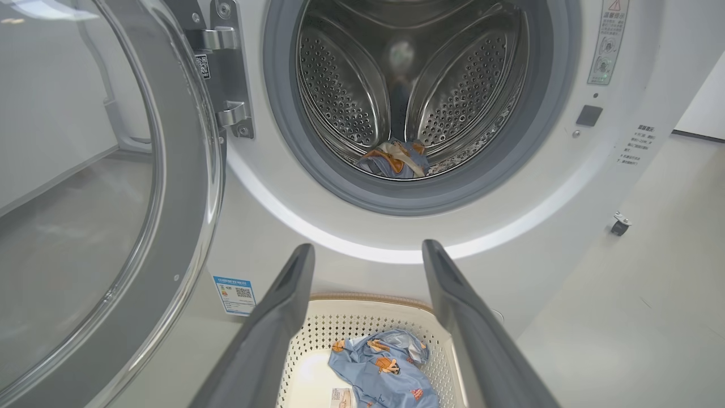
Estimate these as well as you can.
Can you tell how far the clothes at x=385, y=365 is from the camera, in centimeters? A rough figure will do. -> 45
What is the depth value of the washing machine at x=566, y=187, in centimeters? A rough figure will do. -> 34
Is the cream basket at x=323, y=328 in excess of 21 centimeters from the lens? -> yes
What is the depth value of the spot at x=432, y=182, in centimeters? A rough figure will do. -> 39
I want the one farther from the camera, the spot at x=247, y=174 or the spot at x=335, y=290. -> spot at x=335, y=290
Tell me which of the spot at x=550, y=81 and the spot at x=220, y=185 sits nearer to the lens. -> spot at x=220, y=185
What's the z-distance of the spot at x=264, y=202 from the camera, in centimeters? A rough figure will do. -> 37
What depth does the camera see the spot at x=631, y=66 at, in centimeters? A rough figure will do. -> 26
